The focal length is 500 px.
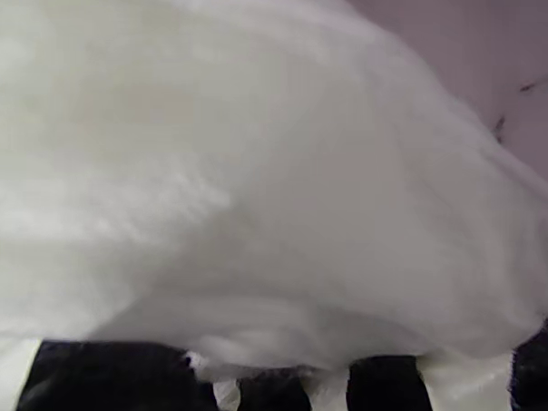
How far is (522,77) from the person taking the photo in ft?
0.408

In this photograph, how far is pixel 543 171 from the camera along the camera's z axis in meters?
0.135

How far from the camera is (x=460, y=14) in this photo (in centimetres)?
12.2

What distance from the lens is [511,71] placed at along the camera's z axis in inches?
4.90
